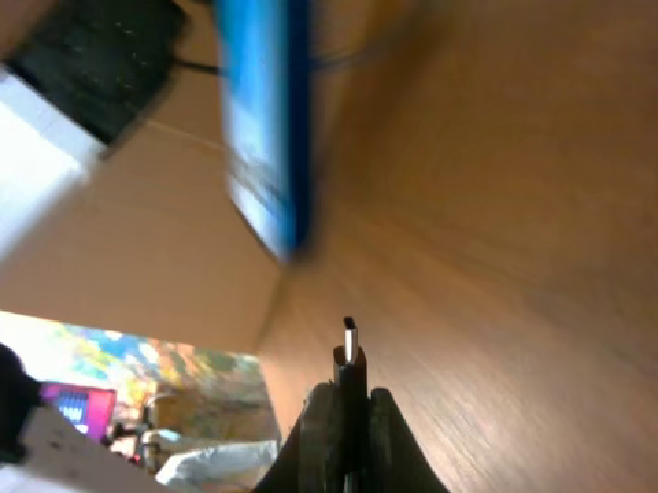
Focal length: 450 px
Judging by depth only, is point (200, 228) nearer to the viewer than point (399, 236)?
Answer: No.
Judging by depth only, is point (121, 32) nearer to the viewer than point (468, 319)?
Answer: Yes.
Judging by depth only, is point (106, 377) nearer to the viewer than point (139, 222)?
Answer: No.
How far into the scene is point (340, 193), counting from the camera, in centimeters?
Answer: 77.2 cm.
